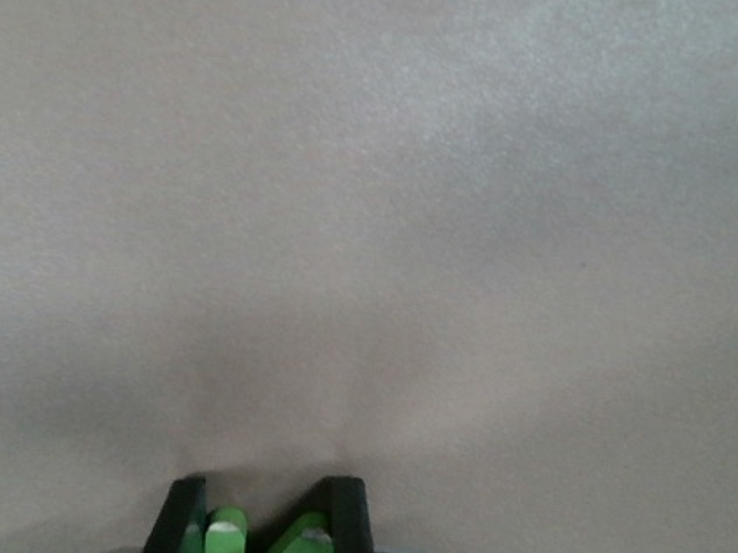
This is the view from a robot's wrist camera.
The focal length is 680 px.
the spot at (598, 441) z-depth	6.5 in
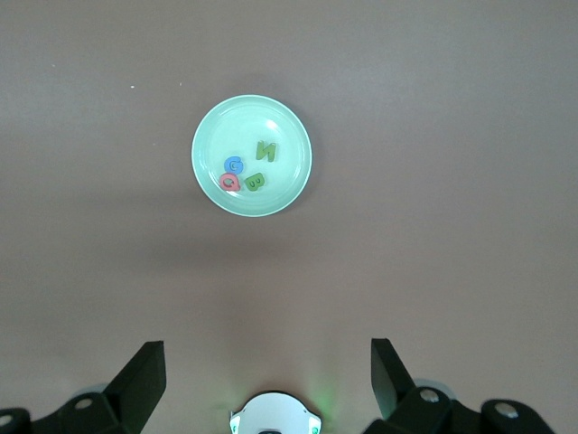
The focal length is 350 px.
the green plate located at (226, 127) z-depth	22.9 in
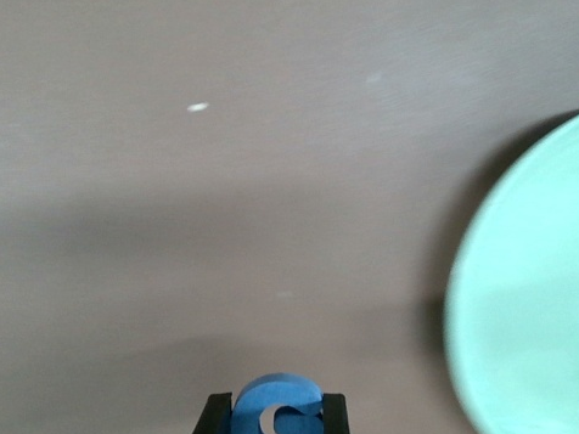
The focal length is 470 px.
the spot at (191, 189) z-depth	8.9 in
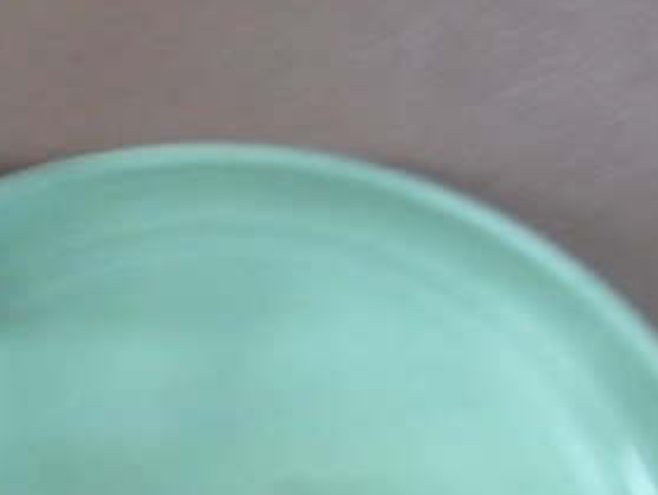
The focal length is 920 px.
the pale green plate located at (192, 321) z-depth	6.5 in
